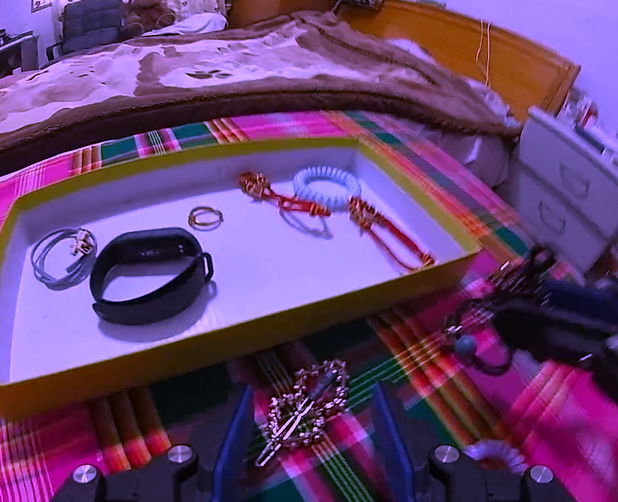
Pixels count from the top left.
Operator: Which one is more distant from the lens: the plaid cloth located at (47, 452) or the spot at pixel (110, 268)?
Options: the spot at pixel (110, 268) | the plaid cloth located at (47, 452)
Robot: the spot at pixel (110, 268)
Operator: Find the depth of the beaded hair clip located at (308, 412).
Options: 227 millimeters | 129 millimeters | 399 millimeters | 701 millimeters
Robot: 129 millimeters
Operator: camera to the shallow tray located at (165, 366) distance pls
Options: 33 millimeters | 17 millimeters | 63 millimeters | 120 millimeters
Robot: 120 millimeters
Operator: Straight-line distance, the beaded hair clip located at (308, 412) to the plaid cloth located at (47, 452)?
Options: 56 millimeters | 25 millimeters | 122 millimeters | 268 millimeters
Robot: 122 millimeters
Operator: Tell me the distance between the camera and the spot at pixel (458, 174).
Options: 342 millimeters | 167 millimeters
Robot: 342 millimeters
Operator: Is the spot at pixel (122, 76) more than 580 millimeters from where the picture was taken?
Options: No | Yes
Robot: Yes
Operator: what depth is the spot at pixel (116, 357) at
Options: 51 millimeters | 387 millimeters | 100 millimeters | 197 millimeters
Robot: 100 millimeters
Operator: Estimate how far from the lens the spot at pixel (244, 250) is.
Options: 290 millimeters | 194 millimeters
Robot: 194 millimeters
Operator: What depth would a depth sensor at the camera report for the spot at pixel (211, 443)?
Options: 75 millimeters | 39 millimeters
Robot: 75 millimeters
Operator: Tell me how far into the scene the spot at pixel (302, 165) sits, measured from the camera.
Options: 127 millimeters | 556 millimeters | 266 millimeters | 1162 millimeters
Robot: 266 millimeters
